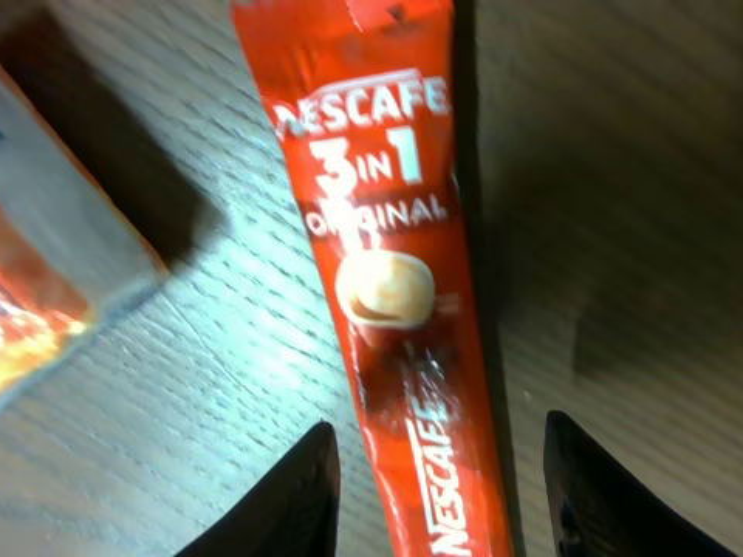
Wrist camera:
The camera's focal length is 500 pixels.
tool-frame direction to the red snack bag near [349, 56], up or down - up
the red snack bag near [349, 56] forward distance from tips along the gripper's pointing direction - 1 cm
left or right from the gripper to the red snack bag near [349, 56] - left
